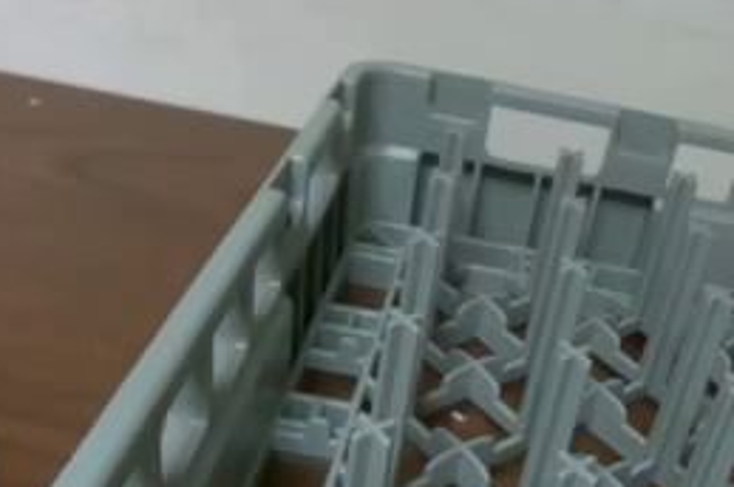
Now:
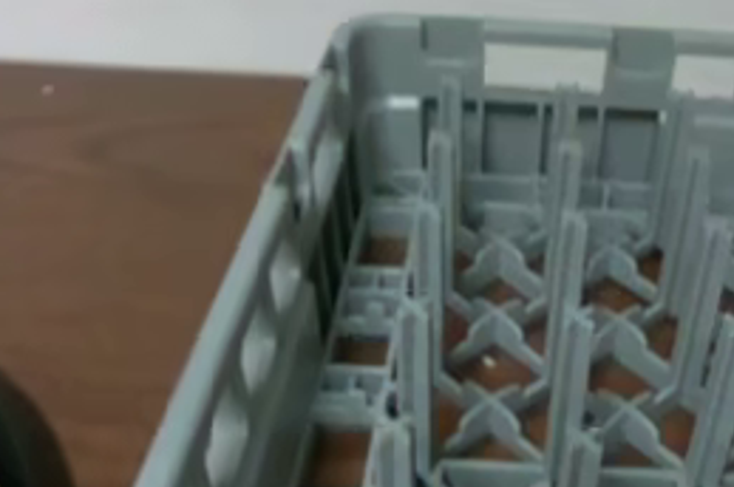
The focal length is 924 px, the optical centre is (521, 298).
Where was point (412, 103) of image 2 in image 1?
[410, 155]
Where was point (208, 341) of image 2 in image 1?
[178, 323]
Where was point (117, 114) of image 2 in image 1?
[103, 135]
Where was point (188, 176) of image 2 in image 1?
[167, 201]
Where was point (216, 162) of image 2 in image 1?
[198, 193]
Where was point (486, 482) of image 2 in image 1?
out of view
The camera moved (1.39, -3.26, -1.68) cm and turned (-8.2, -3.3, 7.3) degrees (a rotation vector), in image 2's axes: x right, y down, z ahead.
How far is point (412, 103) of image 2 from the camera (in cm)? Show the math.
Match in image 1: (410, 155)
Lens distortion: small
Corrected for the turn = (410, 155) rotated by (8.2, 3.3, -7.3) degrees = (435, 30)
Disparity in y = 30 - 103 = -73 px
Pixels from centre = 30 - 298 = -268 px
Depth = (focal length * move down - pixels from centre * move ahead) / disparity = (924 * (-3.26) - (-268) * (-1.68)) / (-73) = (-3012.24 - 450.24) / (-73) = -3462.48 / (-73) = 47.4 cm
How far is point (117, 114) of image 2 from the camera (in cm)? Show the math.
Match in image 1: (103, 135)
Lens distortion: small
Corrected for the turn = (103, 135) rotated by (8.2, 3.3, -7.3) degrees = (128, 53)
Disparity in y = 53 - 114 = -61 px
Pixels from centre = 53 - 298 = -245 px
Depth = (focal length * move down - pixels from centre * move ahead) / disparity = (924 * (-3.26) - (-245) * (-1.68)) / (-61) = (-3012.24 - 411.6) / (-61) = -3423.84 / (-61) = 56.1 cm
